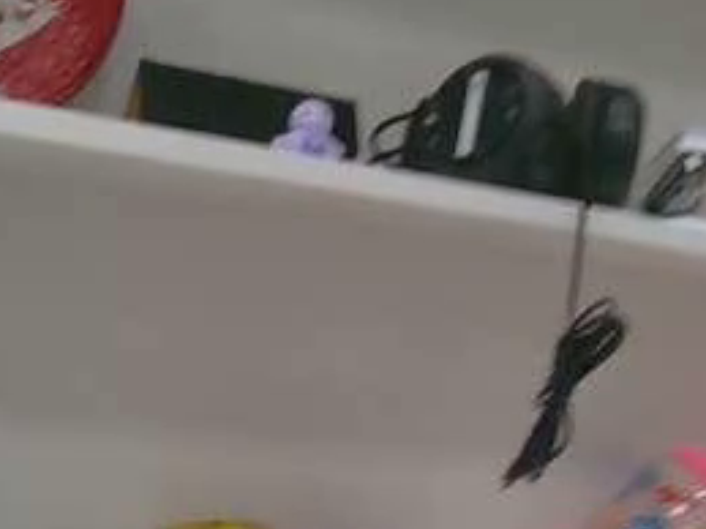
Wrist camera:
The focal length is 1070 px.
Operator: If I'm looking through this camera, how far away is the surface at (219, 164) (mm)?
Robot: Approximately 620mm.
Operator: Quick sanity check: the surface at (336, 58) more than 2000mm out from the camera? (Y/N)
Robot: N.
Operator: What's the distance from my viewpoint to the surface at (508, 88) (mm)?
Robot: Approximately 719mm.
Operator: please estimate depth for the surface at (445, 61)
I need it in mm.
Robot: Approximately 938mm.
